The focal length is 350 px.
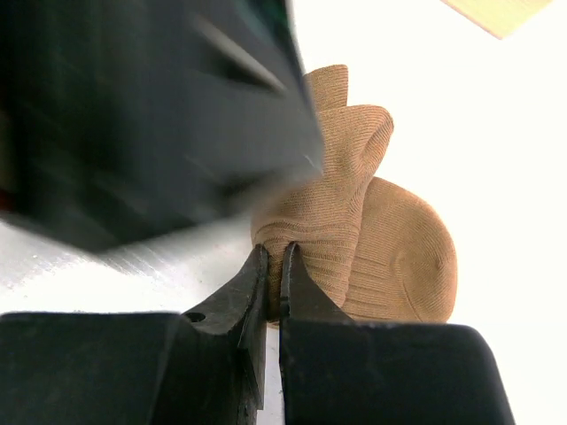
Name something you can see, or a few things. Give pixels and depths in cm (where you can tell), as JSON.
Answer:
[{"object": "socks", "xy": [372, 239], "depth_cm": 17.4}, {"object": "tray", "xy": [500, 11]}]

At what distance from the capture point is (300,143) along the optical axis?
0.312 ft

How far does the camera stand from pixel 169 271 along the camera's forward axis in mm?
160

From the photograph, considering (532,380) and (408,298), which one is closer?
(408,298)

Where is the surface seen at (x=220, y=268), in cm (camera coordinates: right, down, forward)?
(-3.4, 2.8, 16.5)

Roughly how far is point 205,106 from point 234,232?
111 mm

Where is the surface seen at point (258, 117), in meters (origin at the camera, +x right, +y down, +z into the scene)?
(-0.007, -0.021, 0.077)

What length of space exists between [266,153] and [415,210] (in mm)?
121

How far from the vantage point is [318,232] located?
0.143m

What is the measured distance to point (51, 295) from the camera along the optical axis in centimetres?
14.8

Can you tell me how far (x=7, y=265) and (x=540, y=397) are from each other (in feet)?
0.922

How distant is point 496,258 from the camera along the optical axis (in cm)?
20.3

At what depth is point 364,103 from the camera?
7.72 inches

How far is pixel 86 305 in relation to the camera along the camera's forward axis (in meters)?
0.150

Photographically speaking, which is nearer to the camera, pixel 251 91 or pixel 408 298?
pixel 251 91

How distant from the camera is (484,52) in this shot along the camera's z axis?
222 millimetres

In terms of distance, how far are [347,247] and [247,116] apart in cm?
9.1

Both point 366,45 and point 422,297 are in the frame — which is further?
point 366,45
